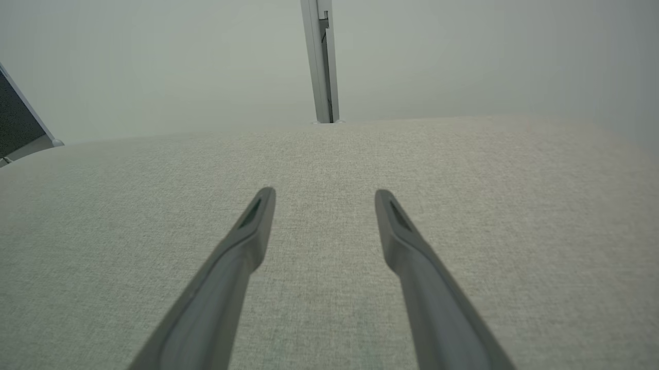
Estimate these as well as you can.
- How far does the point at (x=100, y=281) sit from the point at (x=58, y=54) (mm)?
- 890 millimeters
- How far does the point at (x=312, y=252) sit from the point at (x=80, y=22) (mm)?
- 905 millimeters
- How far does the point at (x=131, y=156) sit from the point at (x=250, y=103) (mm)?
- 385 millimeters
- How much greater is the camera distance to the point at (x=411, y=150) than to the point at (x=100, y=281) (mm)?
- 110 millimeters
